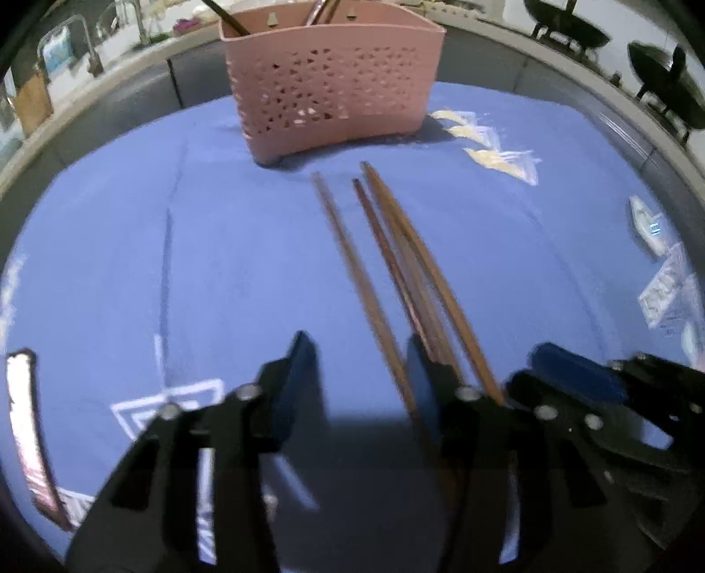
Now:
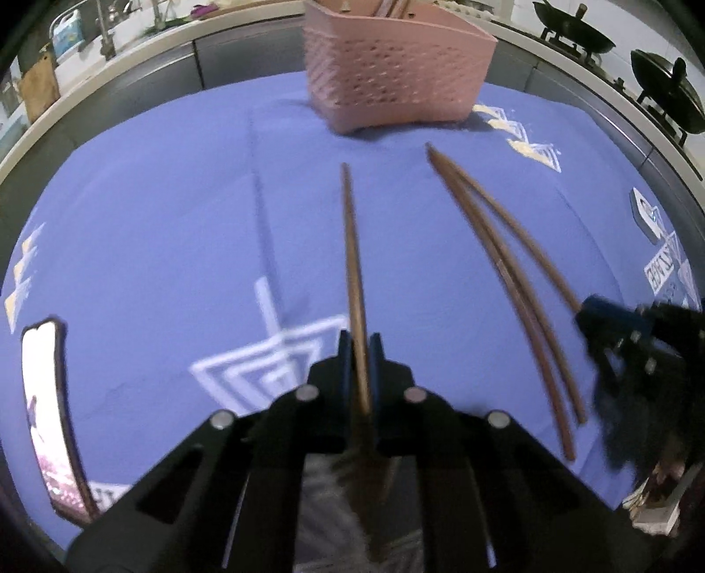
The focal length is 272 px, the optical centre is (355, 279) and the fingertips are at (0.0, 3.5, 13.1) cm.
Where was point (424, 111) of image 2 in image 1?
[356, 127]
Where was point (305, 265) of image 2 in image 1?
[192, 322]
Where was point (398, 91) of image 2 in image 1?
[324, 108]
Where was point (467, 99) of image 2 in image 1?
[414, 107]
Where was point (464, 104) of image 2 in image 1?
[409, 112]
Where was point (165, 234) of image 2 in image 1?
[100, 278]
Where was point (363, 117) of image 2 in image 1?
[282, 144]
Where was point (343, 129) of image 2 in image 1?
[263, 159]
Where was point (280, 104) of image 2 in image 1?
[219, 132]
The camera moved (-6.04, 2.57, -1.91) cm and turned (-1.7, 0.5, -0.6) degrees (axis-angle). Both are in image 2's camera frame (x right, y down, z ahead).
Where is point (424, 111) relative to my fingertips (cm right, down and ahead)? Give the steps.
In image 1: (356, 127)
Lens distortion: too large to triangulate
Estimated depth ~ 20.9 cm
Right of the camera ~ 6.2 cm
Down from the camera ~ -15.3 cm
From the fingertips = (right, down, depth) - fingertips = (6.2, -15.3, 20.9) - (0.0, 3.5, 13.1) = (6.2, -18.8, 7.8) cm
Between the fingers? no
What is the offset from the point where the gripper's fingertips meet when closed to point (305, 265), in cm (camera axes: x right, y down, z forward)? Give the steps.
In image 1: (192, 322)
Lens distortion: too large to triangulate
Estimated depth ~ 14.4 cm
Right of the camera = (x - centre x) * depth / focal length = (305 - 355) * 14.4 / 272 = -2.6 cm
Down from the camera = (y - centre y) * depth / focal length = (265 - 279) * 14.4 / 272 = -0.7 cm
From the fingertips = (right, down, depth) - fingertips = (-2.6, -0.7, 14.4) - (0.0, 3.5, 13.1) = (-2.6, -4.2, 1.3) cm
Between the fingers? no
